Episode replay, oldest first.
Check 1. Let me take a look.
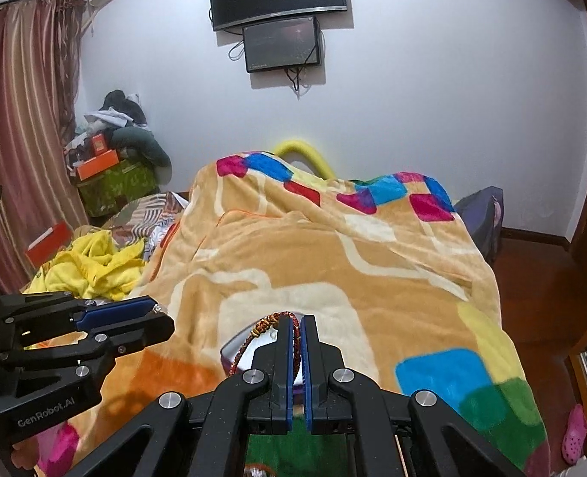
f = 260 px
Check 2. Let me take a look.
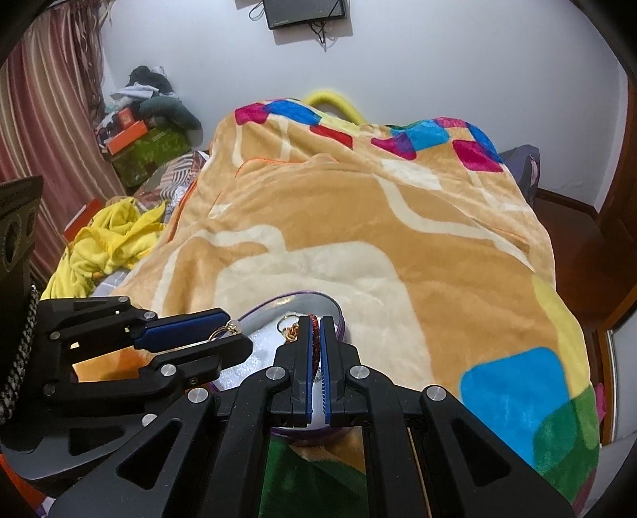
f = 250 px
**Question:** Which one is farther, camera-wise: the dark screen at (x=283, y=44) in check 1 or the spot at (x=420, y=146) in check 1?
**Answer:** the spot at (x=420, y=146) in check 1

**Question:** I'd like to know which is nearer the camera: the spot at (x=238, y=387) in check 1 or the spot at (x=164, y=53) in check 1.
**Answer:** the spot at (x=238, y=387) in check 1

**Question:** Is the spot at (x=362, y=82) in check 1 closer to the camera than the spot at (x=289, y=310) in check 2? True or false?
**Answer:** false

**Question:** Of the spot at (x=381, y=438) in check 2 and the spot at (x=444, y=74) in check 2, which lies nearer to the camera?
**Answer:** the spot at (x=381, y=438) in check 2

